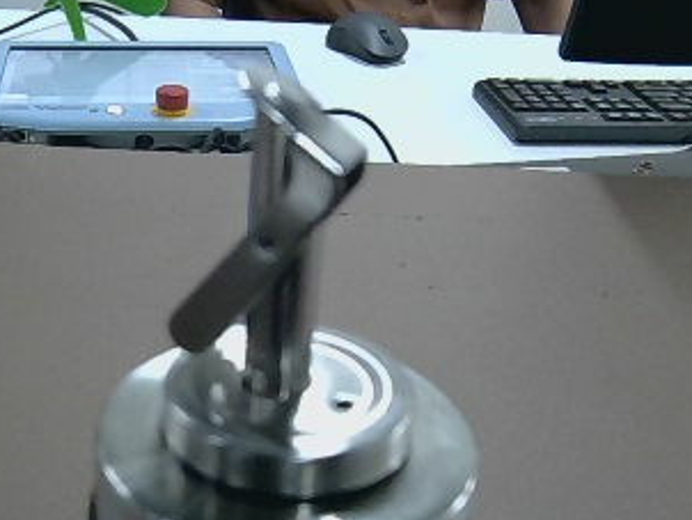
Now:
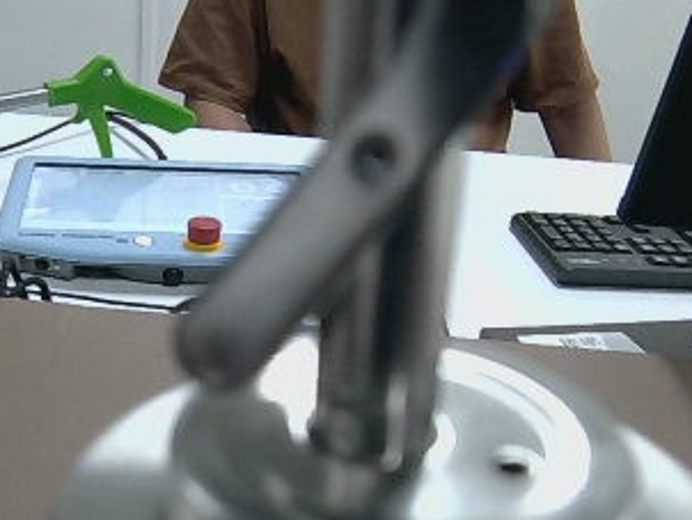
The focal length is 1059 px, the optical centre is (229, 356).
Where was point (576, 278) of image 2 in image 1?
[532, 135]
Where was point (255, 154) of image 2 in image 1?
[226, 35]
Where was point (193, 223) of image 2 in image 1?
[162, 91]
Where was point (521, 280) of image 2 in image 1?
[480, 138]
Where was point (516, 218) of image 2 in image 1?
[479, 85]
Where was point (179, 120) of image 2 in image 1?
[151, 3]
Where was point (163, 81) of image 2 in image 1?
out of view
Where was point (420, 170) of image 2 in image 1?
moved
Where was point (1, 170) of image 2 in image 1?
out of view
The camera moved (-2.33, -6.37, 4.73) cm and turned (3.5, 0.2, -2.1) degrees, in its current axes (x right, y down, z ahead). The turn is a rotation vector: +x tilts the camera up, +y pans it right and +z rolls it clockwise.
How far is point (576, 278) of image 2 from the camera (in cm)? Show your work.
Match in image 1: (532, 135)
Lens distortion: small
With the camera's turn undone = (532, 135) rotated by (-3.5, -0.2, 2.1) degrees = (531, 213)
Shift in y = 213 − 278 = -65 px
Pixels from centre = 213 − 356 = -143 px
Depth = (focal length × move down − pixels from centre × move ahead) / shift = (1059 × (-6.37) − (-143) × 4.73) / (-65) = (-6745.83 − (-676.39)) / (-65) = -6069.44 / (-65) = 93.4 cm
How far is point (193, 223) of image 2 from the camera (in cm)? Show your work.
Match in image 1: (162, 91)
Lens distortion: small
With the camera's turn undone = (162, 91) rotated by (-3.5, -0.2, 2.1) degrees = (168, 156)
Shift in y = 156 − 223 = -67 px
Pixels from centre = 156 − 356 = -200 px
Depth = (focal length × move down − pixels from centre × move ahead) / shift = (1059 × (-6.37) − (-200) × 4.73) / (-67) = (-6745.83 − (-946)) / (-67) = -5799.83 / (-67) = 86.6 cm
